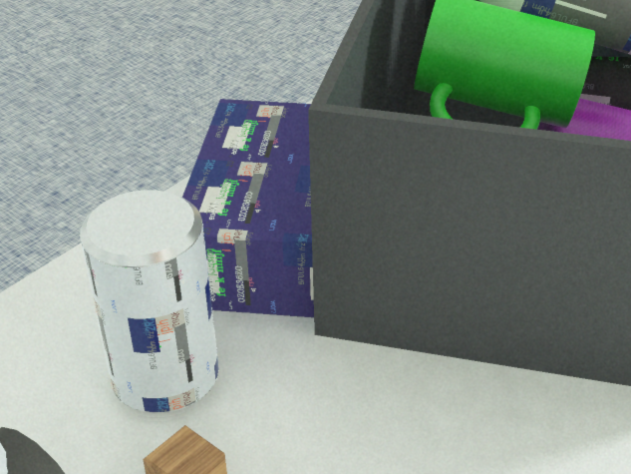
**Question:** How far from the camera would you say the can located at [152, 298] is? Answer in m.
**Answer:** About 0.55 meters from the camera.

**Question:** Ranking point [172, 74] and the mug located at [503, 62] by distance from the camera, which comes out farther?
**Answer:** I'd go with point [172, 74].

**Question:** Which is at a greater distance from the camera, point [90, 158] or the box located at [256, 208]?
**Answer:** Point [90, 158] sits farther back.

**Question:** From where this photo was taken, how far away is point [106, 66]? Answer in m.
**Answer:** I'd say 2.37 meters.

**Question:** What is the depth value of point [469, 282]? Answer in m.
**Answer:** It's 0.60 meters away.

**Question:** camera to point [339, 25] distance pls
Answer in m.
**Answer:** The camera is 2.51 meters from point [339, 25].

